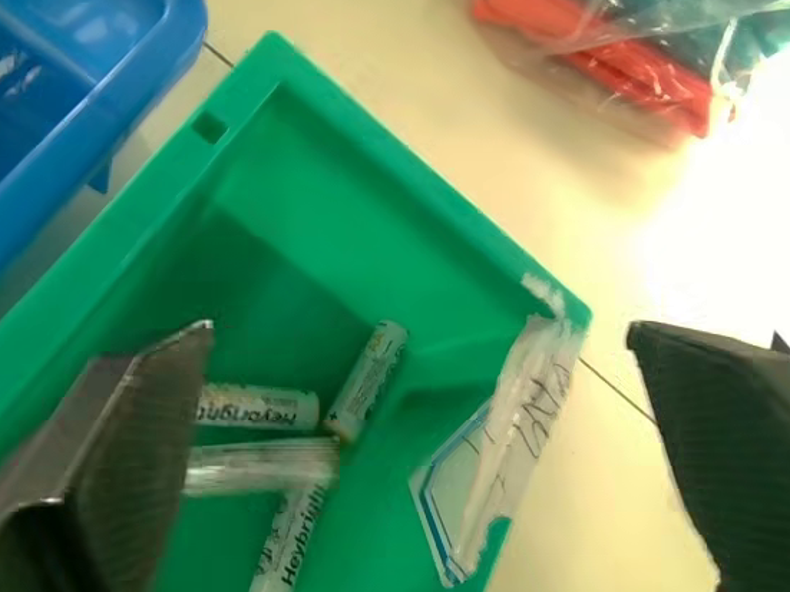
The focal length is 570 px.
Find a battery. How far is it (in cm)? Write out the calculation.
Position in the image: (344, 420)
Opposite edges: (337, 435), (395, 324)
Size in the image = √((395 − 337)² + (435 − 324)²) = 125 px
Actual size ≈ 4.9 cm
Depth = focal length × actual size / size in the image = 570 × 4.9 / 125 = 22.3 cm
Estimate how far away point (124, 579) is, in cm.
6.4
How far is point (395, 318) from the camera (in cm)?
22.4
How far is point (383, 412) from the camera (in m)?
0.220
